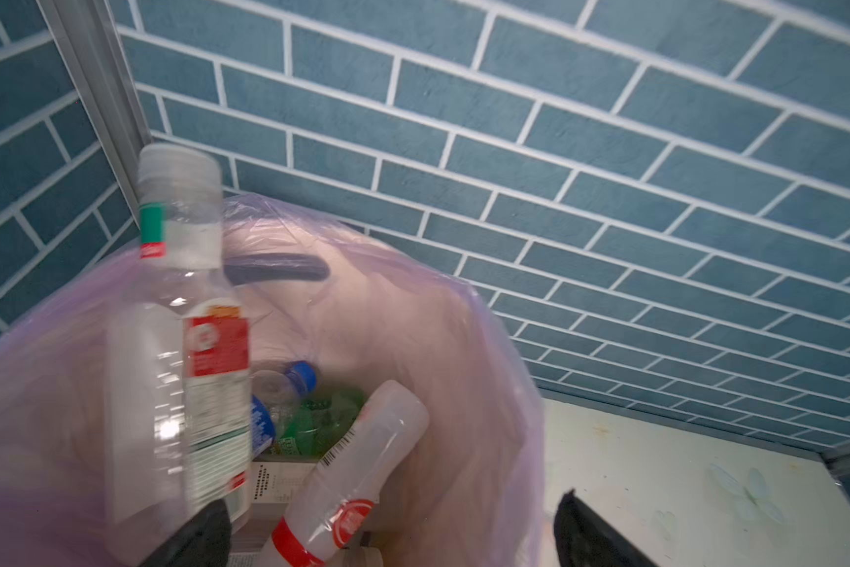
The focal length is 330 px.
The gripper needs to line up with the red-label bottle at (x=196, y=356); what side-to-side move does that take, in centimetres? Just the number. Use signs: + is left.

+9.5

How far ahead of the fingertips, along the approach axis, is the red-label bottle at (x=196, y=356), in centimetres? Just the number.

8.0

